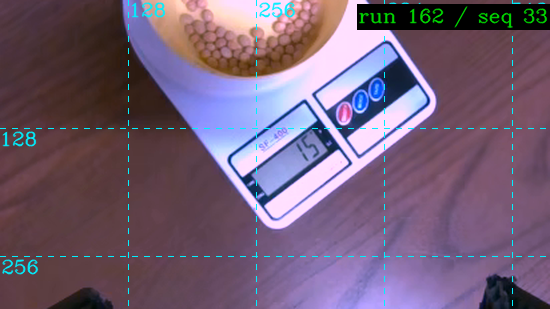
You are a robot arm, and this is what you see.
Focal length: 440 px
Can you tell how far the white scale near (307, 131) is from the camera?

29.7 centimetres

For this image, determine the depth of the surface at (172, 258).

30.7 centimetres

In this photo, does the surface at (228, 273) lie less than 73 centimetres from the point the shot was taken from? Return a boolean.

True

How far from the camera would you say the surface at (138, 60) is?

32.3 centimetres

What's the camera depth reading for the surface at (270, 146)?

29.4 centimetres

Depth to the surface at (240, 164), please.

29.3 centimetres

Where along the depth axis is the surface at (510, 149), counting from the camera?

31.7 centimetres

